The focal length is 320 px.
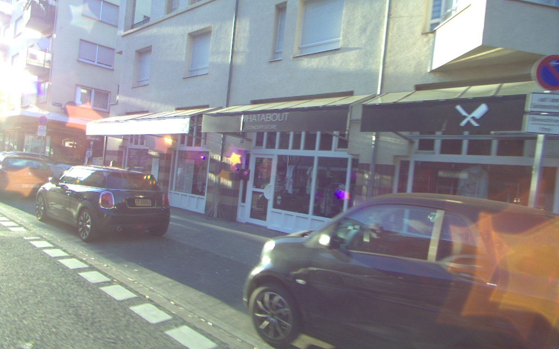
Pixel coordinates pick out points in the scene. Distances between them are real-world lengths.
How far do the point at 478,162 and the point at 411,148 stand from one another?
129 cm

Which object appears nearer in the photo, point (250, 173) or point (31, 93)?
point (250, 173)

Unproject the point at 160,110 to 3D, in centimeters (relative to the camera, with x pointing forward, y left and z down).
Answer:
(1324, 491, -253)

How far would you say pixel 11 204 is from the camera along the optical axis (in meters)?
10.5

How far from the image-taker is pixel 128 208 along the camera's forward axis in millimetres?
5997

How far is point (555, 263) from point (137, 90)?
15404 mm

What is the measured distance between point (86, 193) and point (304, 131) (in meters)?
4.70

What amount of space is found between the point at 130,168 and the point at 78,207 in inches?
429

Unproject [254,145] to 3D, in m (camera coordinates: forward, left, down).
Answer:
(10.24, 0.81, -0.89)

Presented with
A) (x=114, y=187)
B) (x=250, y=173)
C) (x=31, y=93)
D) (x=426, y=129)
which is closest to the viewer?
(x=426, y=129)

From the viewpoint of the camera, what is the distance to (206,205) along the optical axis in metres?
11.3

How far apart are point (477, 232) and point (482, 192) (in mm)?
5065

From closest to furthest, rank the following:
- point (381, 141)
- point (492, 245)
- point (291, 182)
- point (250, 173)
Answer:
point (492, 245)
point (381, 141)
point (291, 182)
point (250, 173)

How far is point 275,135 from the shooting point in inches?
304

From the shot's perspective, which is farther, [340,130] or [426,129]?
[340,130]

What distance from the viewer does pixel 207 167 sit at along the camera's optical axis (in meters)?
12.1

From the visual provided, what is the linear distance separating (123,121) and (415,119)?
40.1 feet

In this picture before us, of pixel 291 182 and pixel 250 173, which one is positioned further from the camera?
pixel 250 173

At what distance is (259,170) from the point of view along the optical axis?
10.9 metres

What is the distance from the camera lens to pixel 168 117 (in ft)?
41.6

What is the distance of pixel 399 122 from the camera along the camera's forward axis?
596cm

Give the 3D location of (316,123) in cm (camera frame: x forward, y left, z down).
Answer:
(699, -80, -105)

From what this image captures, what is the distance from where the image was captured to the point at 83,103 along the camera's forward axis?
22.8 metres
